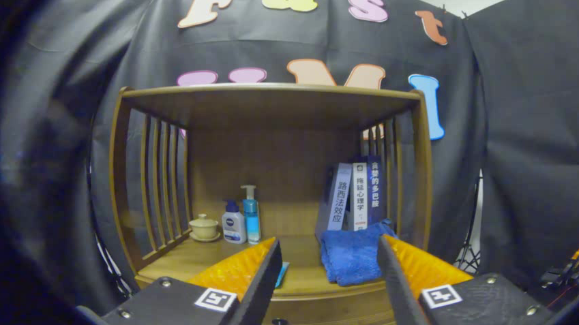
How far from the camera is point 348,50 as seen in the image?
716mm

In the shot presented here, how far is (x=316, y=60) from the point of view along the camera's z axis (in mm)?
712

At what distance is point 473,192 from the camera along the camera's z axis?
75.4cm

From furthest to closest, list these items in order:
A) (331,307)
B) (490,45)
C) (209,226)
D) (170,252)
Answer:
(490,45) → (209,226) → (170,252) → (331,307)

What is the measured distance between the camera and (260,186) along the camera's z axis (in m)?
0.67

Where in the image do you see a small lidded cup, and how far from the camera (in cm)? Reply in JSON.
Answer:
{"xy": [205, 227], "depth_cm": 56.6}

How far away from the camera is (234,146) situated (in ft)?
2.21

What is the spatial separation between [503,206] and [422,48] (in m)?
0.94

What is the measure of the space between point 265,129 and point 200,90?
1.121 ft

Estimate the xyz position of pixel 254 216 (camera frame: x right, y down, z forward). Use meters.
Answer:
(-0.101, 0.170, 0.602)

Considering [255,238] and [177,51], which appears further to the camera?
[177,51]

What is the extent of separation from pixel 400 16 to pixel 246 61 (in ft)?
2.52

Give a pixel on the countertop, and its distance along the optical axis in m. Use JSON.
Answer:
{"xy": [305, 271], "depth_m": 0.411}

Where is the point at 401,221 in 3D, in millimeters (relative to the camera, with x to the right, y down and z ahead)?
(235, 149, 423)

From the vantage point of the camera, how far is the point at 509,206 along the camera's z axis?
0.62 meters

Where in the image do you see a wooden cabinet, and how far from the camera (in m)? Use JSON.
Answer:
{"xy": [271, 105], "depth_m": 0.428}

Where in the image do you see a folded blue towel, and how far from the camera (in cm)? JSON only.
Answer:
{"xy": [354, 254], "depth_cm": 36.2}

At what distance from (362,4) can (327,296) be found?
119.1 centimetres

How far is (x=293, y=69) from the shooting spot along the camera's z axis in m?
0.71

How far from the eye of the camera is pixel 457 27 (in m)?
0.78

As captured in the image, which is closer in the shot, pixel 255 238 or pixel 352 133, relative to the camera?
pixel 255 238
